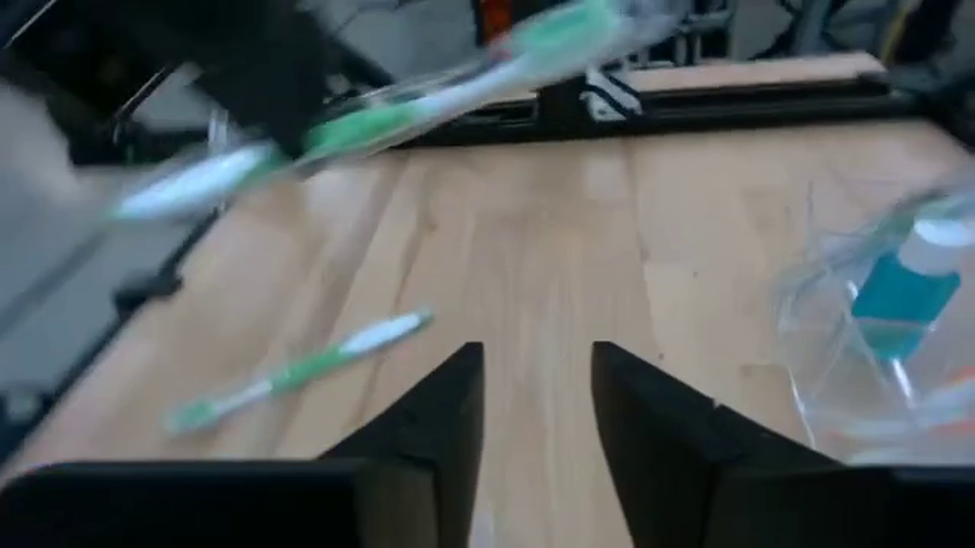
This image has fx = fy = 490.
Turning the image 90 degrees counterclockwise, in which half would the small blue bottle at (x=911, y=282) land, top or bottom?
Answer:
top
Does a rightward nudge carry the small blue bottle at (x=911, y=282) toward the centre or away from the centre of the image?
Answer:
away from the centre
